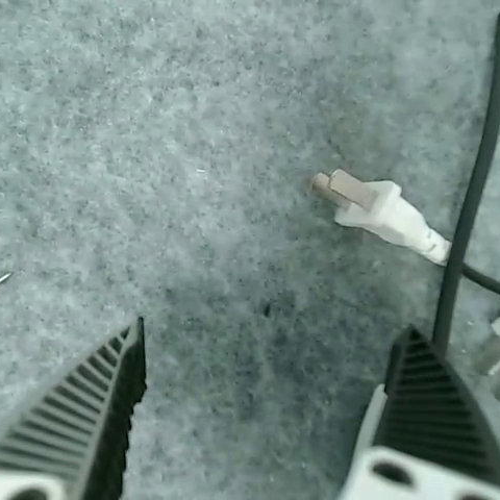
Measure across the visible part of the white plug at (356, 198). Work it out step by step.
Real size ≈ 4.1 cm
Edge pixels: (312, 180), (435, 231)
Apparent size = √((435 - 312)² + (231 - 180)²) = 133 px
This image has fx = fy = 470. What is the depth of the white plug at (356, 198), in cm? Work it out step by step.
Distance = focal length · real size / apparent size = 470 · 4.1 / 133 = 14.5 cm
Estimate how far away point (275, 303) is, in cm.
15.4
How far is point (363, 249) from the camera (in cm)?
15.9
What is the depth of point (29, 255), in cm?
14.9
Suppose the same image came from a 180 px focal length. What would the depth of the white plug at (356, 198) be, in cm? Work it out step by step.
Distance = focal length · real size / apparent size = 180 · 4.1 / 133 = 5.5 cm
